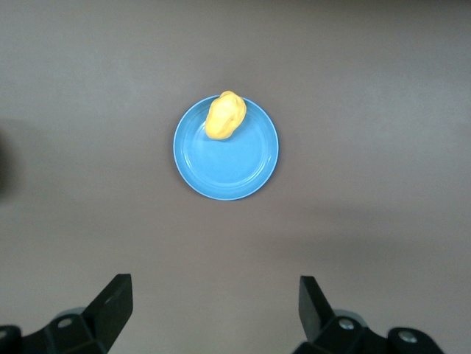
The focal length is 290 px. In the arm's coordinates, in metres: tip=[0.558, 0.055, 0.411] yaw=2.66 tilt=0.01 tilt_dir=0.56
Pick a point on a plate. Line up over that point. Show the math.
Plate: at (229, 169)
Going straight down, the gripper lands at: (231, 182)
Gap right in the picture ≈ -0.002 m
Gap up in the picture ≈ 0.027 m
Picture right, in the arm's axes = (cos(yaw), sin(yaw)) = (cos(2.66), sin(2.66)) = (-0.886, 0.463)
Picture up, in the arm's axes = (-sin(yaw), cos(yaw)) = (-0.463, -0.886)
Move = gap right × picture right + gap up × picture up = -0.002 × (-0.886, 0.463) + 0.027 × (-0.463, -0.886) = (-0.011, -0.025) m
Target = tip + move = (0.558, 0.055) + (-0.011, -0.025) = (0.547, 0.030) m
Length of the move = √((-0.011)² + (-0.025)²) = 0.027 m
Lined up before the move (within 0.02 m)? 0.027 ≥ 0.02, so no
